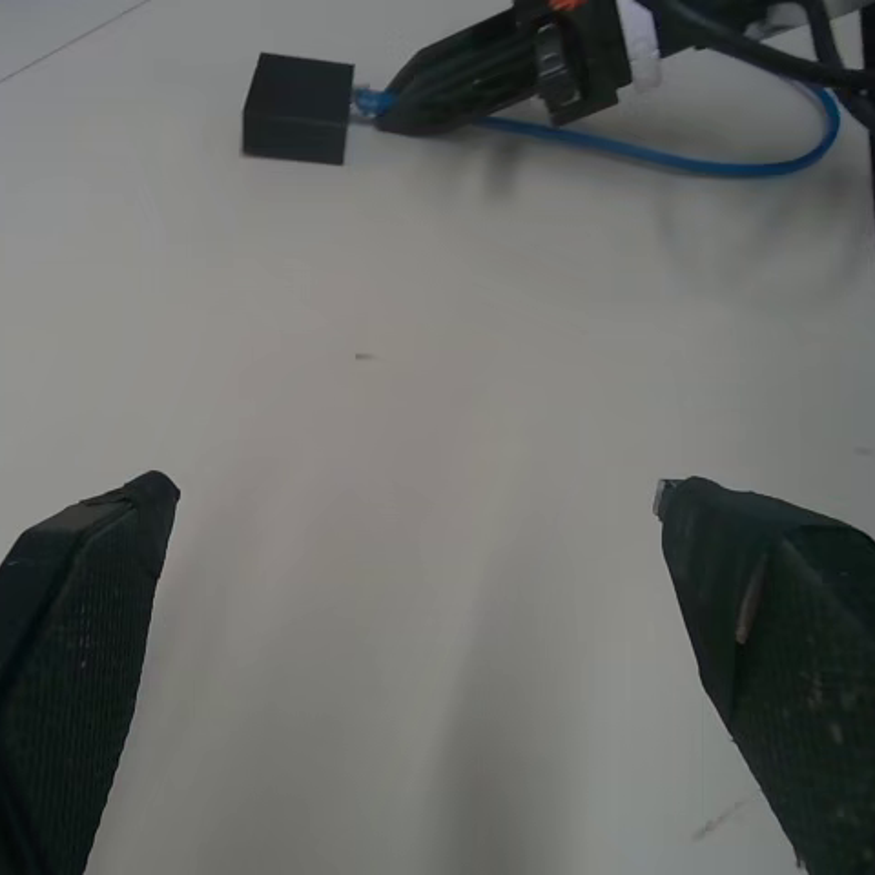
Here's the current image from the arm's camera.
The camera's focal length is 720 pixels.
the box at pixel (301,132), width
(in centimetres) Roughly 4.3 cm.
